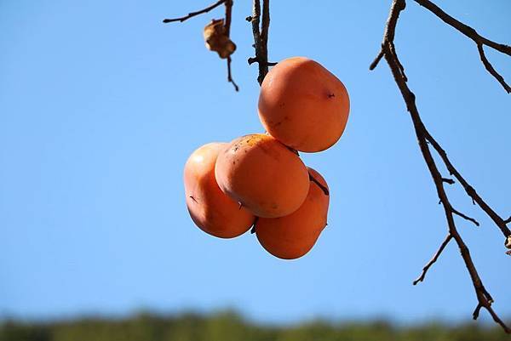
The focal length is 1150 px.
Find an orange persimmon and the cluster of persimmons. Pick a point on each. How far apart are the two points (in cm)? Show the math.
Orange persimmon: at (211, 196), depth ≈ 87.5 cm
Cluster of persimmons: at (272, 164), depth ≈ 83.0 cm
Offset in the image plane ≈ 5.2 cm
Depth offset = 87.5 - 83.0 = 4.5 cm
Total distance = sqrt(offset in the image plane^2 + depth offset^2) = sqrt(5.2^2 + 4.5^2) = 6.9 cm
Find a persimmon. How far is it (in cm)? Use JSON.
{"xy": [303, 105], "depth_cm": 83.2}
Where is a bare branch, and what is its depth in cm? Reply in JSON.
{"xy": [433, 259], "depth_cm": 90.5}
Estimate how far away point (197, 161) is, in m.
0.89
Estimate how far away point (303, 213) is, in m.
0.88
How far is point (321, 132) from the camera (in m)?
0.84
